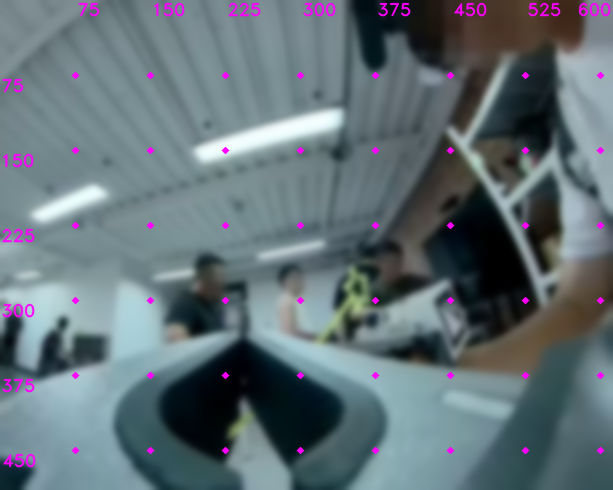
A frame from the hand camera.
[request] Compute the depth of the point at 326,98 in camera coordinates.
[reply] ~193 centimeters
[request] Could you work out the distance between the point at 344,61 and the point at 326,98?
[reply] ~46 centimeters
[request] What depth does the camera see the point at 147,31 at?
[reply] ~88 centimeters
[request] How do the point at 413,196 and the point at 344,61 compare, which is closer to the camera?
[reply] the point at 344,61
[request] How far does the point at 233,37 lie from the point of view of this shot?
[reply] ~118 centimeters
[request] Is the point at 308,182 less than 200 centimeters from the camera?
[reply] no
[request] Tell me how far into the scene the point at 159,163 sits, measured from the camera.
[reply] ~197 centimeters
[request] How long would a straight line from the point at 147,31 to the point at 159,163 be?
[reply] ~137 centimeters
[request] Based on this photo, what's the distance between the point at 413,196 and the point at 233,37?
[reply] ~313 centimeters
